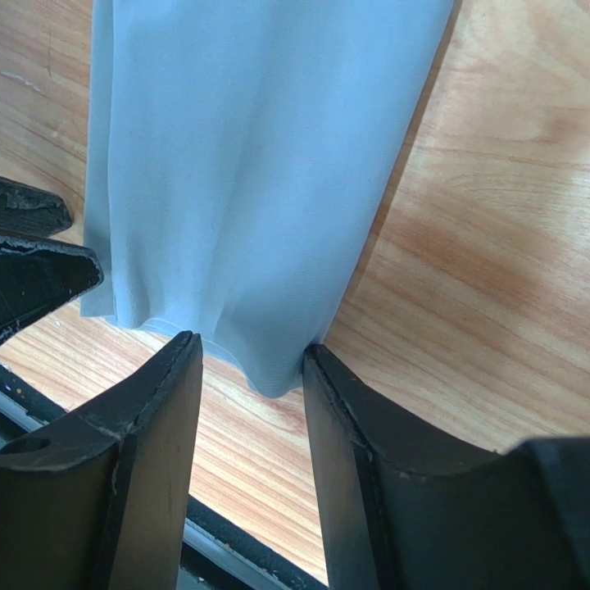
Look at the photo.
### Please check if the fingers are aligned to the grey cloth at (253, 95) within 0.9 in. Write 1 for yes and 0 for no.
0

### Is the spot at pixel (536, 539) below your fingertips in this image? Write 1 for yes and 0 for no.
1

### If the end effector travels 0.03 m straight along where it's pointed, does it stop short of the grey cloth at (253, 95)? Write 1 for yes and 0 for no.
1

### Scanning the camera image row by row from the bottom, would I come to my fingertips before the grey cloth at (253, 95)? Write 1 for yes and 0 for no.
1

